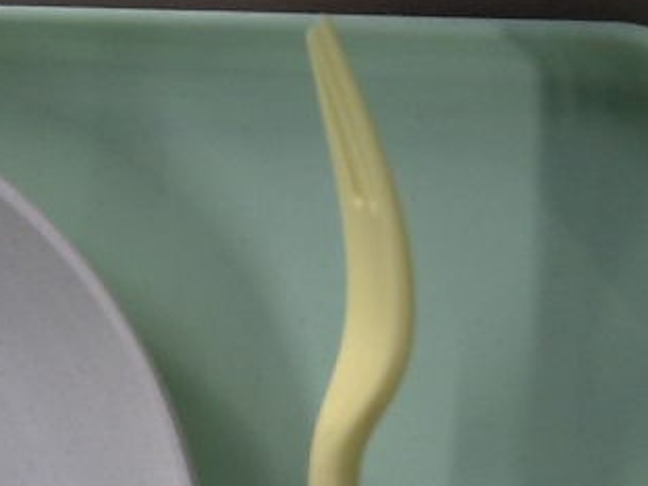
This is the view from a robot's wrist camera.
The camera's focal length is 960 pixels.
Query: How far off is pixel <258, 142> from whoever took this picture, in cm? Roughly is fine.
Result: I'd say 19cm.
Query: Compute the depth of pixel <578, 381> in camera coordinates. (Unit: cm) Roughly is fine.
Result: Its depth is about 18cm.
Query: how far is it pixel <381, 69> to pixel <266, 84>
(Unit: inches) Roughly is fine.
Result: 1in or so.
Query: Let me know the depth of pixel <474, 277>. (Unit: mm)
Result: I'd say 186mm.
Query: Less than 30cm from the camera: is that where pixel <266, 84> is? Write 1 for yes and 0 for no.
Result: 1
